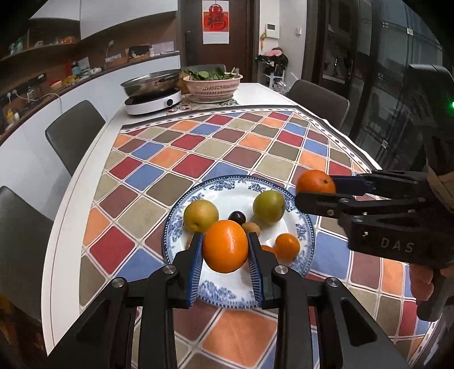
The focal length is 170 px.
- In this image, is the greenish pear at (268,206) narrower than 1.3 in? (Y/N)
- N
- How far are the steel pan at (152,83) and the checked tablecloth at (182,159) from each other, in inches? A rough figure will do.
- 15 in
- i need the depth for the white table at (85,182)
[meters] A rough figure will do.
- Somewhere near 0.33 m.
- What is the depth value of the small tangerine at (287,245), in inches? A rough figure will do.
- 8 in or so.
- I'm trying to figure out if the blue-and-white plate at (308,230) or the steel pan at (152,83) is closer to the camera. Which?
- The blue-and-white plate is the nearer one.
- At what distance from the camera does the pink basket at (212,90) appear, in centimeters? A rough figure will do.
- That's 57 cm.
